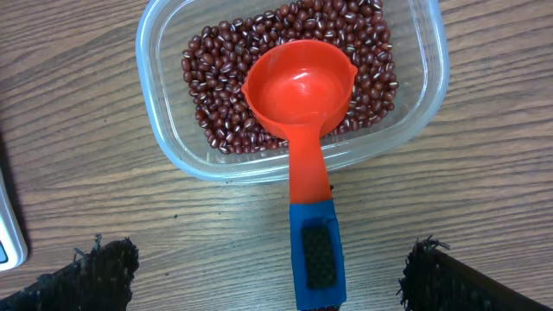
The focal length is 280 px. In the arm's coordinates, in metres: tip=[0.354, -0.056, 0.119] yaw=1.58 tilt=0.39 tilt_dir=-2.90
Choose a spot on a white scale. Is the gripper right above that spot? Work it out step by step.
White scale: at (18, 257)
Where the gripper would land: (282, 222)
Gap right in the image ≈ -0.234 m
Gap up in the image ≈ -0.063 m
Image right, in the arm's axes = (cos(yaw), sin(yaw)) = (cos(1.58), sin(1.58)) = (-0.009, 1.000)
Image up, in the arm's axes = (-sin(yaw), cos(yaw)) = (-1.000, -0.009)
Move = gap right * image right + gap up * image up = -0.234 * (-0.009, 1.000) + (-0.063) * (-1.000, -0.009) = (0.065, -0.233) m
Target = tip + move = (0.354, -0.056) + (0.065, -0.233) = (0.419, -0.289) m
Distance to move = sqrt(0.065^2 + (-0.233)^2) = 0.242 m
Lined up (within 0.02 m)? 0.242 >= 0.02, so no
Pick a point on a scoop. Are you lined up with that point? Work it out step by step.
Scoop: at (296, 87)
Where the gripper would land: (282, 222)
Gap right in the image ≈ 0.006 m
Gap up in the image ≈ 0.073 m
Image right, in the arm's axes = (cos(yaw), sin(yaw)) = (cos(1.58), sin(1.58)) = (-0.009, 1.000)
Image up, in the arm's axes = (-sin(yaw), cos(yaw)) = (-1.000, -0.009)
Move = gap right * image right + gap up * image up = 0.006 * (-0.009, 1.000) + 0.073 * (-1.000, -0.009) = (-0.073, 0.005) m
Target = tip + move = (0.354, -0.056) + (-0.073, 0.005) = (0.281, -0.051) m
Distance to move = sqrt((-0.073)^2 + 0.005^2) = 0.073 m
Lined up (within 0.02 m)? 0.073 >= 0.02, so no
